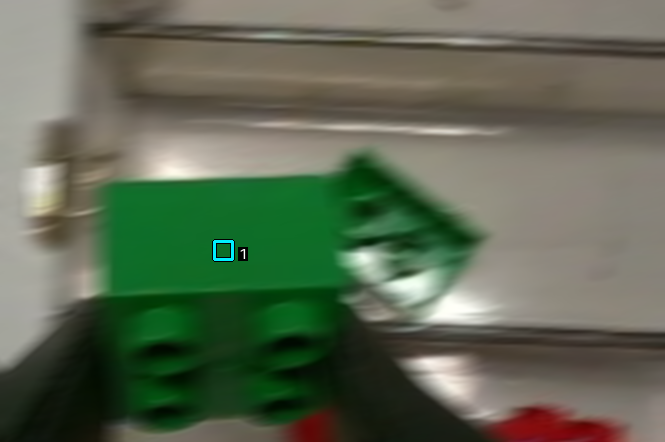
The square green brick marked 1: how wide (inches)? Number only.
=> 1.3
